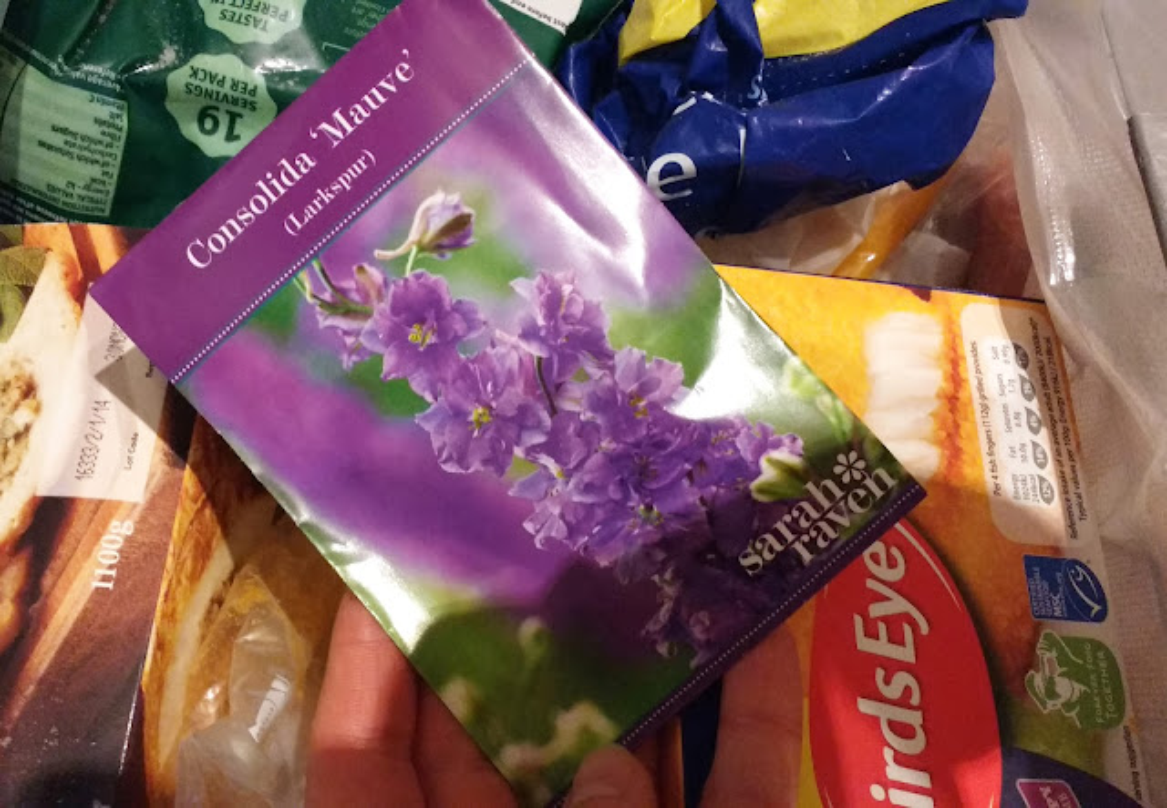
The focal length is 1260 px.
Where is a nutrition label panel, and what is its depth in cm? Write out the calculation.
Pixel: (1023, 425)
Endpoints: (996, 307), (1047, 544)
Apparent size = √((1047 − 996)² + (544 − 307)²) = 242 px
Real size ≈ 6.5 cm
Distance = focal length × real size ÷ apparent size = 1260 × 6.5 ÷ 242 = 33.8 cm
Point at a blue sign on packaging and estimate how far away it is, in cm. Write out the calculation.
Pixel: (1063, 590)
Endpoints: (1025, 569), (1105, 611)
Apparent size = √((1105 − 1025)² + (611 − 569)²) = 90 px
Real size ≈ 2.3 cm
Distance = focal length × real size ÷ apparent size = 1260 × 2.3 ÷ 90 = 32.2 cm
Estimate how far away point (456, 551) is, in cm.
29.8
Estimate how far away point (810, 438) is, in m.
0.301
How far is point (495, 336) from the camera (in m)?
0.305
